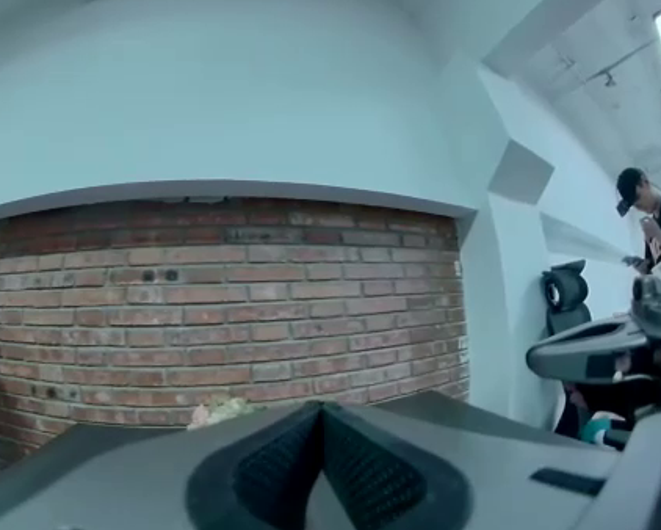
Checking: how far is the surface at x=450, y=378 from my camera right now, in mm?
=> 801 mm
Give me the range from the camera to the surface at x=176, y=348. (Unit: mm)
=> 550 mm
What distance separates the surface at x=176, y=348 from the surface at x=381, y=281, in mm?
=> 665 mm
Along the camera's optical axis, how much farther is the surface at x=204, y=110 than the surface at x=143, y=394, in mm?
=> 78 mm
